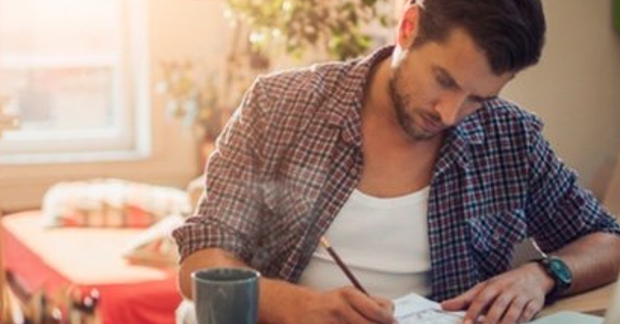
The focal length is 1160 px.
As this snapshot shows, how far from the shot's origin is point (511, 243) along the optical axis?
207 centimetres

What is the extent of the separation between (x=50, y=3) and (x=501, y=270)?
478 cm

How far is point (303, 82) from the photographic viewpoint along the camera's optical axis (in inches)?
81.4

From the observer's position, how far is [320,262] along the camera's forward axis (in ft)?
6.49

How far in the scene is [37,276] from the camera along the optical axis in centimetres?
450

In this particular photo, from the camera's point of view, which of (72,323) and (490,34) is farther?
(490,34)

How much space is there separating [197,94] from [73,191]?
3.46ft

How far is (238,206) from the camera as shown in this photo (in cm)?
192

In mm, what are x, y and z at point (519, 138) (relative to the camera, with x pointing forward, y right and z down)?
(2083, 378, -42)

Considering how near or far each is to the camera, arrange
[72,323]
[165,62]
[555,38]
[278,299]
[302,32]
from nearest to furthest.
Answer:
[72,323]
[278,299]
[555,38]
[302,32]
[165,62]

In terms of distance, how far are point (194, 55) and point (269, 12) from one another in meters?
2.18

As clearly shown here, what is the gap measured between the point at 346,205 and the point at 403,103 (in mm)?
202

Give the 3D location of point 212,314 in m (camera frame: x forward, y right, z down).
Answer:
(1.42, -0.12, 0.19)

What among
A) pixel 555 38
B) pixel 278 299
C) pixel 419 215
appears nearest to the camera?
pixel 278 299

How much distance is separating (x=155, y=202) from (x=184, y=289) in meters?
3.22

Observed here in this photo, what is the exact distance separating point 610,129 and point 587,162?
132mm

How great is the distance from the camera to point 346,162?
77.8 inches

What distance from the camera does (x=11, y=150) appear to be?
6.38 metres

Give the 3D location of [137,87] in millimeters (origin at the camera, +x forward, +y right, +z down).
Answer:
(6524, -962, -419)

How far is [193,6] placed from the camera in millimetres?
6411

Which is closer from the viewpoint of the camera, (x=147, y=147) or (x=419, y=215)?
(x=419, y=215)

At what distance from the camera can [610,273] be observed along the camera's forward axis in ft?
6.29
